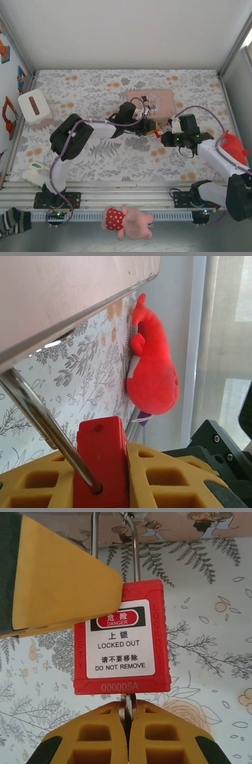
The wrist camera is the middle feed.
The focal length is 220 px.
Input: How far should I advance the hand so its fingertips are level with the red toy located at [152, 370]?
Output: 29.3 cm.
